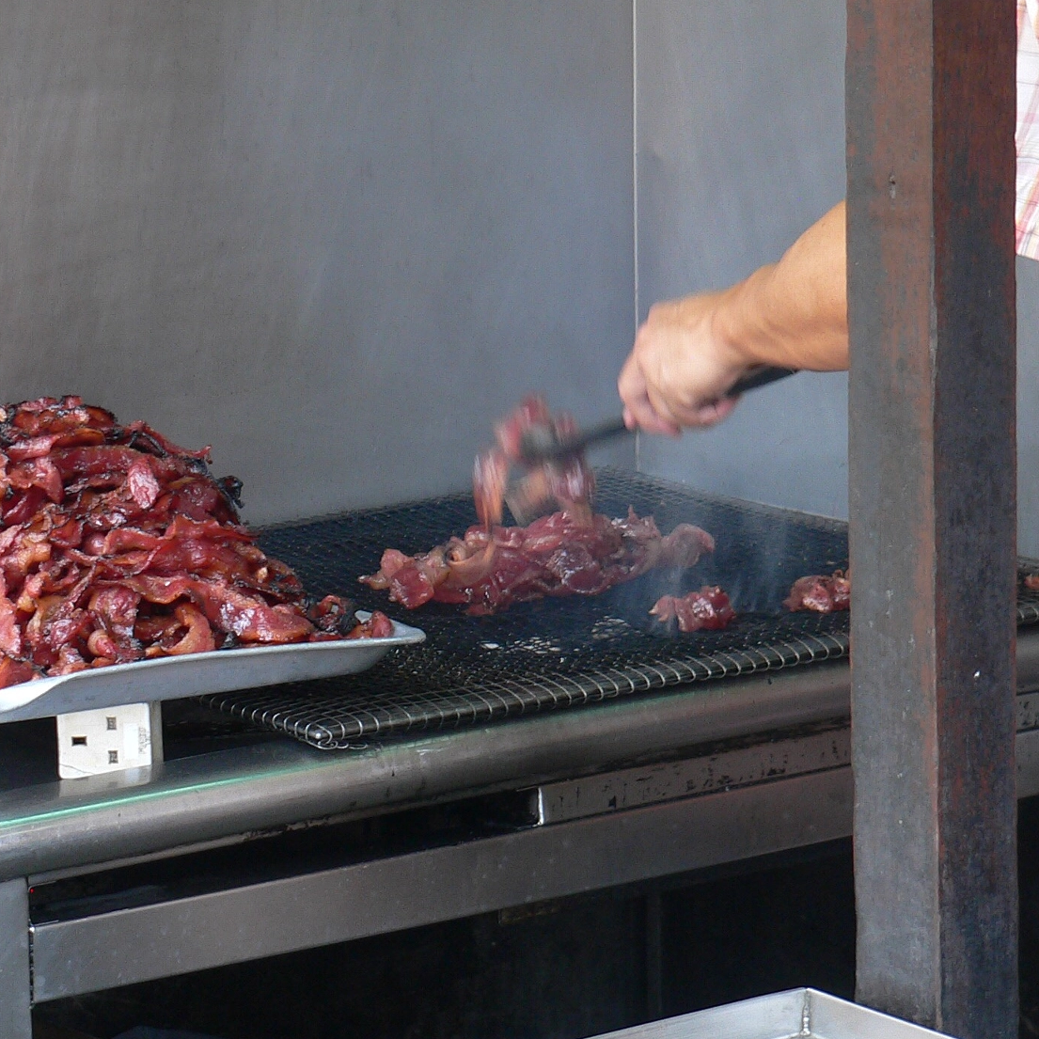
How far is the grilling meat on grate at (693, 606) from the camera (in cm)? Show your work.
Opposite edges: (651, 616), (729, 598)
Actual span ≈ 9.7 cm
Apparent span = √((729 − 651)² + (616 − 598)²) = 80 px
Focal length ≈ 2110 px
Depth = focal length × actual span / apparent span = 2110 × 9.7 / 80 = 255.8 cm
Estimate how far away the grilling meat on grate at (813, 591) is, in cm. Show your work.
Opposite edges: (785, 599), (851, 589)
Actual span ≈ 8.3 cm
Apparent span = √((851 − 785)² + (599 − 589)²) = 67 px
Depth = focal length × actual span / apparent span = 2110 × 8.3 / 67 = 261.4 cm
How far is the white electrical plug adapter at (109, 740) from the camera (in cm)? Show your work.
Opposite edges: (58, 748), (160, 732)
Actual span ≈ 10.4 cm
Apparent span = √((160 − 58)² + (748 − 732)²) = 103 px
Depth = focal length × actual span / apparent span = 2110 × 10.4 / 103 = 213.0 cm
